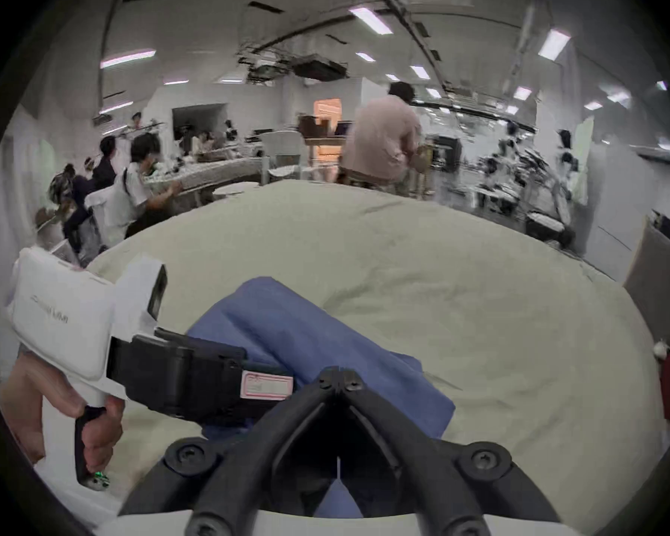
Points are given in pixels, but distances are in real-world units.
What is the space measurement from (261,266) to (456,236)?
52.8cm

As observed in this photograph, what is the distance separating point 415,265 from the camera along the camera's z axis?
0.410 metres

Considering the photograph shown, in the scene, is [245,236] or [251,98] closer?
[245,236]

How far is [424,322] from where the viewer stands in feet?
0.926

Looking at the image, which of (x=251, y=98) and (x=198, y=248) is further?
(x=251, y=98)

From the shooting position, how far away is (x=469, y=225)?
646mm

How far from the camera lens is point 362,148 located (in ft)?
3.937

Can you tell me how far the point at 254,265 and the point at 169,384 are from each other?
32.8 centimetres

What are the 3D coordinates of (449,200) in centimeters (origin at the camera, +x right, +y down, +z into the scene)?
(185.3, -112.7, 304.8)

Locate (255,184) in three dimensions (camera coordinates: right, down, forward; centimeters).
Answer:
(-54.0, -57.0, 131.5)

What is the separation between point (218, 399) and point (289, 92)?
820.9 cm

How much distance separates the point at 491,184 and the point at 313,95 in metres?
6.517

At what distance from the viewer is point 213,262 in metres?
0.412

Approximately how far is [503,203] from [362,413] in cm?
372.9

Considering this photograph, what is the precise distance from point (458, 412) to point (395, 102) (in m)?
1.571

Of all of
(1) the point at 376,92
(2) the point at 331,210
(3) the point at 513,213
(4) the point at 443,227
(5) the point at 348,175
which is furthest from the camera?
(1) the point at 376,92

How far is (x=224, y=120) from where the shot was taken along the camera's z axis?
4.896 meters

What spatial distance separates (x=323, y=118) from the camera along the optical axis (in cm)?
625.4

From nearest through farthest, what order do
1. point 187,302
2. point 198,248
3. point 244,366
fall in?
point 244,366 → point 187,302 → point 198,248

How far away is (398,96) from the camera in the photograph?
1.123 m

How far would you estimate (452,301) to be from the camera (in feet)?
1.052

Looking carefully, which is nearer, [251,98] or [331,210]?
[331,210]

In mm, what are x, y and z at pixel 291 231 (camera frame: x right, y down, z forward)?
(-112, -94, 538)
